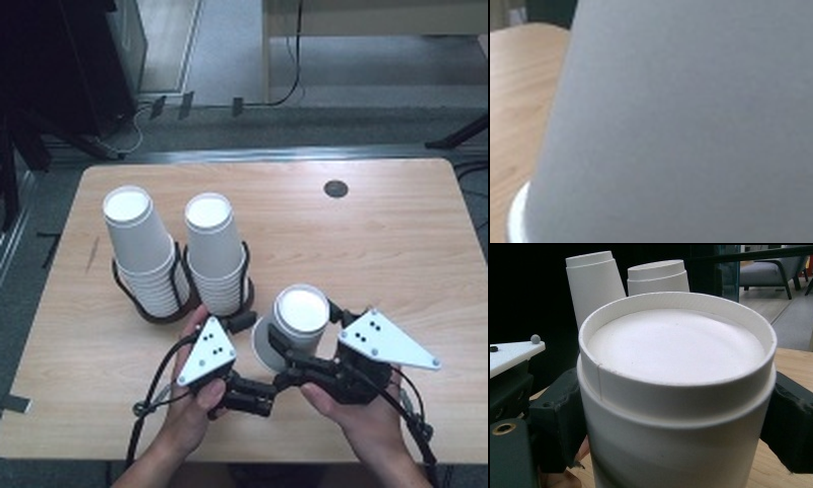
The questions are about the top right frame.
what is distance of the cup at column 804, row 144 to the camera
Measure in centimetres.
Its depth is about 6.0 cm.
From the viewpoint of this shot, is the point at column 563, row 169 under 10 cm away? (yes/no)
yes
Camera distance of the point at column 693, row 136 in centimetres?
It's 6.4 cm away.
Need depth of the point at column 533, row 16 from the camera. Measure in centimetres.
The point at column 533, row 16 sits about 161.0 cm away.
